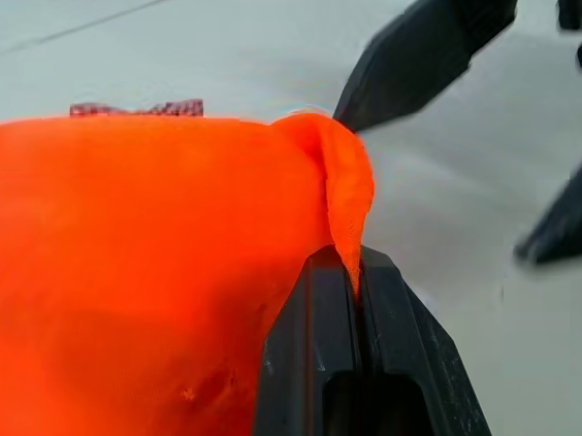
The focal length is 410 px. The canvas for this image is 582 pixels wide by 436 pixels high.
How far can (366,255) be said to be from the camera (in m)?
0.079

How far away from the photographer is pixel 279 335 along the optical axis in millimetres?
67

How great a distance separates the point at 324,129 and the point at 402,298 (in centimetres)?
6.1

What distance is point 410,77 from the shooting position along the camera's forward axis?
4.98 inches

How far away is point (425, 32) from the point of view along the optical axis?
124 millimetres

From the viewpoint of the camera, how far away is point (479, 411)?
55 millimetres

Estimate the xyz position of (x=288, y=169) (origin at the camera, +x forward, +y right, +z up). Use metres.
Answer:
(0.111, -0.001, 0.013)

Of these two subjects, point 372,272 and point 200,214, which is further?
point 200,214

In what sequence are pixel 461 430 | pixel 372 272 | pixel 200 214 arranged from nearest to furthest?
pixel 461 430, pixel 372 272, pixel 200 214

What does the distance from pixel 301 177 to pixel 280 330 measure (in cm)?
5.2

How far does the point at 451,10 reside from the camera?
123mm

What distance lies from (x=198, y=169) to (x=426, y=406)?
0.080 m

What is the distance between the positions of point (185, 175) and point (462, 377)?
81mm

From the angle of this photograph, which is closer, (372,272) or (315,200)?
(372,272)

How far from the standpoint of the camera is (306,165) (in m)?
0.113

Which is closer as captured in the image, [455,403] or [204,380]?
[455,403]

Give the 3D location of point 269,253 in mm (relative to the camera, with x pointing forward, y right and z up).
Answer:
(101, -5, -9)

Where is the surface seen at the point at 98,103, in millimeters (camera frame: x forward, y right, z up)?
(239, -110, 66)

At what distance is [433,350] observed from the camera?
0.204ft

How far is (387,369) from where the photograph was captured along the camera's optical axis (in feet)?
0.192

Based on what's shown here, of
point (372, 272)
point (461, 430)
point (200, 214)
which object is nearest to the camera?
point (461, 430)

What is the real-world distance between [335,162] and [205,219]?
36 mm
